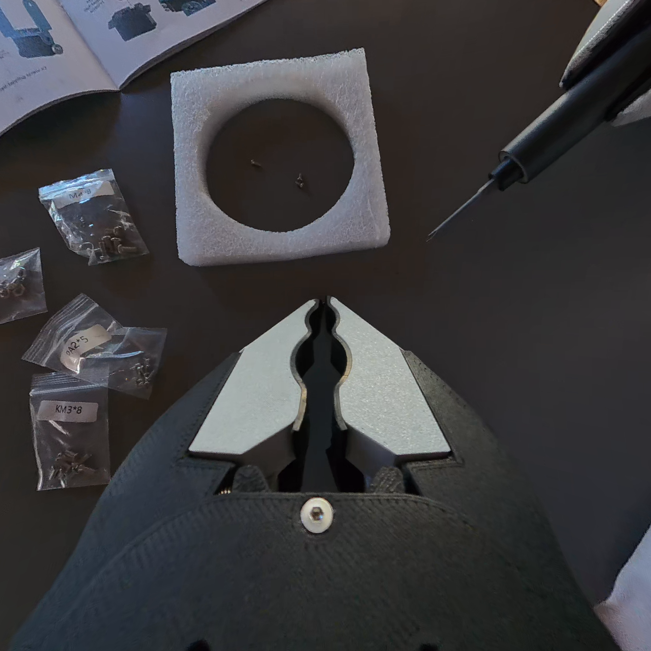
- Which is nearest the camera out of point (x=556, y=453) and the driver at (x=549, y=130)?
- The driver at (x=549, y=130)
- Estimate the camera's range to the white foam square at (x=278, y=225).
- ~16.3 cm
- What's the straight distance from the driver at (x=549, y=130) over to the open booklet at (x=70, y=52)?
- ~27.4 cm
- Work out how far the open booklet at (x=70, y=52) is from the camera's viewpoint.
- ~17.4 cm
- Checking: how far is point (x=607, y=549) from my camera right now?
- ~13.7 cm
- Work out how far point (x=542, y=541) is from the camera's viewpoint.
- ~5.0 cm
